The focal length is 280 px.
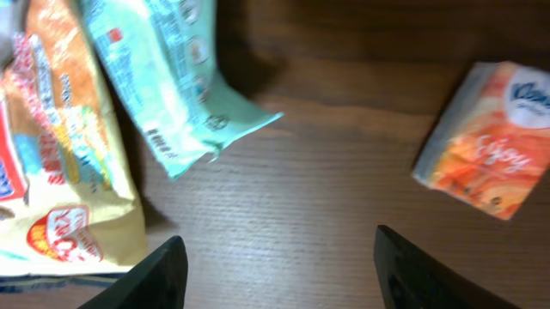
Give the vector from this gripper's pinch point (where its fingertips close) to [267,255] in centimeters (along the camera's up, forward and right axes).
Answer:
(-3.8, 10.4, -0.3)

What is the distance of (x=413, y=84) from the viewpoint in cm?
16.2

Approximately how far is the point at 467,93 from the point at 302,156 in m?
0.10

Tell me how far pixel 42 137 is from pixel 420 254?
0.18 m

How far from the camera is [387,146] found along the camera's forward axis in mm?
173

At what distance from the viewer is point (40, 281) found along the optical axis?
0.18 metres

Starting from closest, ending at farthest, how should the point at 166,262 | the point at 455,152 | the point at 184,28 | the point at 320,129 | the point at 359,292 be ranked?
the point at 166,262 → the point at 184,28 → the point at 455,152 → the point at 320,129 → the point at 359,292

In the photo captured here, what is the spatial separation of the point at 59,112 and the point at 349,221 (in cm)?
18.1

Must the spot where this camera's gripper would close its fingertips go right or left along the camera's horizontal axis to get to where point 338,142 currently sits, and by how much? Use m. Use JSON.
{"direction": "right", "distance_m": 0.041}

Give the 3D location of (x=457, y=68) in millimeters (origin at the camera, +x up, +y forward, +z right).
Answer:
(49, 158, 106)

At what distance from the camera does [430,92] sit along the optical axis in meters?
0.16

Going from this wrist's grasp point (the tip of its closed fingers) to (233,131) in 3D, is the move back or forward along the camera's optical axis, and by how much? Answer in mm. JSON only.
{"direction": "forward", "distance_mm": 37}

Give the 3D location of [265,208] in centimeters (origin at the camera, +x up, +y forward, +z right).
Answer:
(-3.7, 18.8, -0.4)

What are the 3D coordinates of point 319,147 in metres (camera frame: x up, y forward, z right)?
(0.004, 0.175, 0.029)

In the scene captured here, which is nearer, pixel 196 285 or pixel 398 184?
pixel 398 184

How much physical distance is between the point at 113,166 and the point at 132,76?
58mm

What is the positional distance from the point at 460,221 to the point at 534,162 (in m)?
0.06

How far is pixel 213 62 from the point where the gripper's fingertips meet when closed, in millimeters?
87

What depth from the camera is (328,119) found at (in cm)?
17.0

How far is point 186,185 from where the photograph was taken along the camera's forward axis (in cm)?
18.6

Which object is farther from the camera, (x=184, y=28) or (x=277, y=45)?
(x=277, y=45)

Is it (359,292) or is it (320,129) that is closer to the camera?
(320,129)

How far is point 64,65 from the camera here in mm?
137

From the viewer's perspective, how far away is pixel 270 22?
0.510 ft

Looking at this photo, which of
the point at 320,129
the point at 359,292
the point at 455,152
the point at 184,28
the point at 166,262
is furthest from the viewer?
the point at 359,292

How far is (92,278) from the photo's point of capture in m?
0.17

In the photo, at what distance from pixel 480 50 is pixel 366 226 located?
0.12 metres
